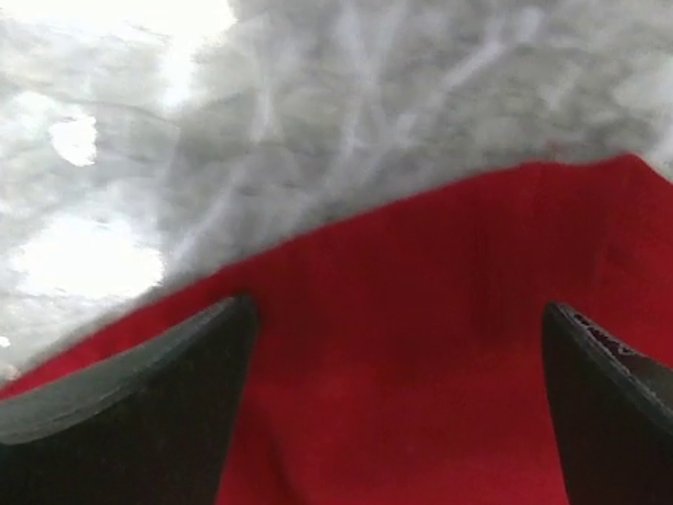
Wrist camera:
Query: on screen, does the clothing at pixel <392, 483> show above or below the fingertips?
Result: below
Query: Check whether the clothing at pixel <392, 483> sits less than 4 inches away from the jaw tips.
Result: yes
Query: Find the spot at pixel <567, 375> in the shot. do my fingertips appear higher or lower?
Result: higher
